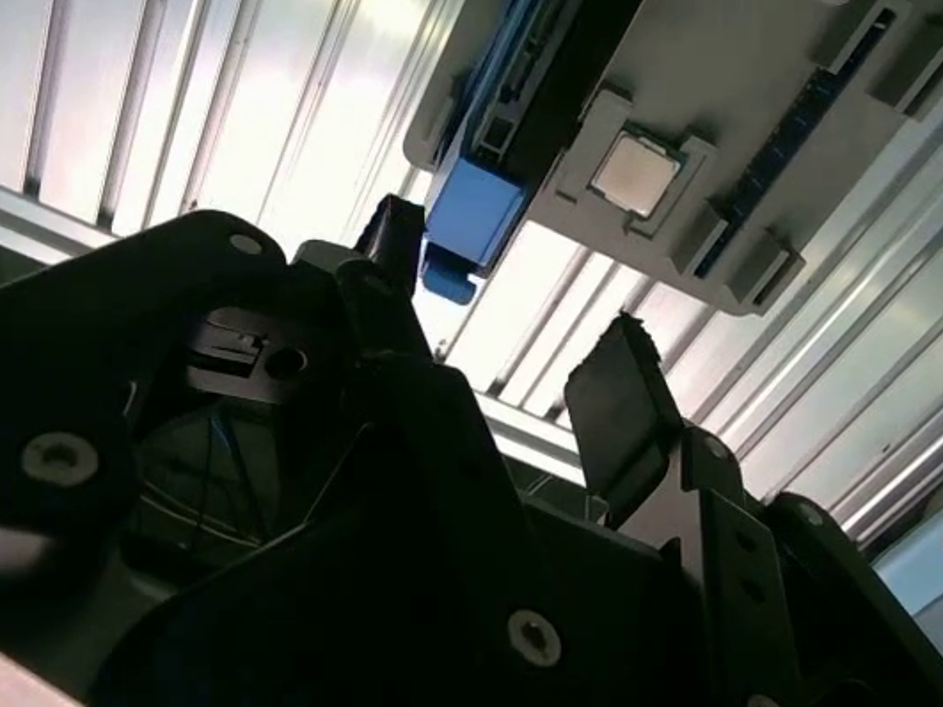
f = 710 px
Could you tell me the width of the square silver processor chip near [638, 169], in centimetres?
3.3 centimetres
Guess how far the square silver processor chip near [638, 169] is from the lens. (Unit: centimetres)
33.7 centimetres
